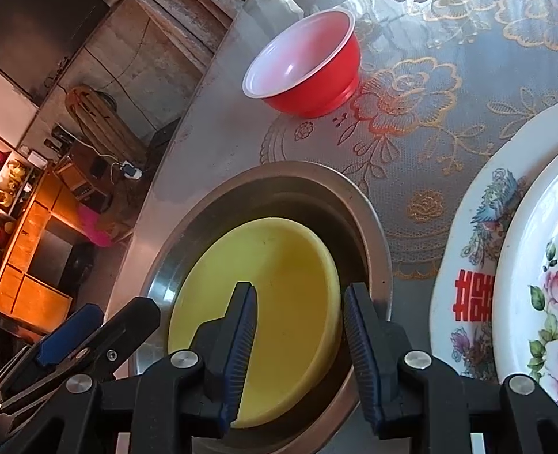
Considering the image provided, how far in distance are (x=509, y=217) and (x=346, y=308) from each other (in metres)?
0.08

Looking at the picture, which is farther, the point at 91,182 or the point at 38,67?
the point at 91,182

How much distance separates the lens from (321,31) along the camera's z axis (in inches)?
11.63

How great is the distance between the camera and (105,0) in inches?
42.69

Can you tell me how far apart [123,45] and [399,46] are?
4.723 feet

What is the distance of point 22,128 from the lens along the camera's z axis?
1.99 m

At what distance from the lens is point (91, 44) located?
1.30 m

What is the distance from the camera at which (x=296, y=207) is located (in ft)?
0.66

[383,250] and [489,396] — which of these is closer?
[489,396]

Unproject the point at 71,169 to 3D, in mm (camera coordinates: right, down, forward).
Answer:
(-1398, -355, 2064)

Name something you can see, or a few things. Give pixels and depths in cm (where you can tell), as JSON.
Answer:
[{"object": "red bowl", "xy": [307, 70]}, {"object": "larger plate", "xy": [474, 250], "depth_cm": 12.5}, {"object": "yellow bowl", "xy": [273, 301], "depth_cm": 18.0}, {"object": "steel basin", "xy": [365, 221], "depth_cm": 14.7}]

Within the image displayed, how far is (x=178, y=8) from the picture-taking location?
1011 millimetres

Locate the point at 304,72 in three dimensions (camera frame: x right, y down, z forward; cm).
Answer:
(2.4, -15.1, 32.4)

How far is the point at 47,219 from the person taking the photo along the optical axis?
2232 mm

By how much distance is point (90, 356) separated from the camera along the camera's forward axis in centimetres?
12.9

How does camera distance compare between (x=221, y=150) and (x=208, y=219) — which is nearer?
(x=208, y=219)

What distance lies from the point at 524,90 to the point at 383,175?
0.11 meters

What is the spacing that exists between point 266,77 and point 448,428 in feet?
1.04
